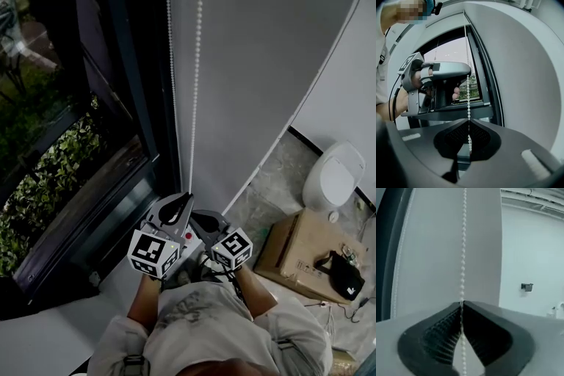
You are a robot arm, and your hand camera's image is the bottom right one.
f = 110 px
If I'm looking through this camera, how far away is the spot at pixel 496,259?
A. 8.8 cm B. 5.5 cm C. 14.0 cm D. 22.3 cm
D
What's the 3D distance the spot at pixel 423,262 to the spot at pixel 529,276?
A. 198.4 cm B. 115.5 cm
A
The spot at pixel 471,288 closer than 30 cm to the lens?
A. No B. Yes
B
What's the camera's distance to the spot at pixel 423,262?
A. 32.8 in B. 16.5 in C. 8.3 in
C
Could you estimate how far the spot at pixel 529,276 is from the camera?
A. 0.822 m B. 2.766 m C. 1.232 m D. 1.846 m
D
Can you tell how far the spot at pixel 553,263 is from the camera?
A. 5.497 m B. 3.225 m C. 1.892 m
C
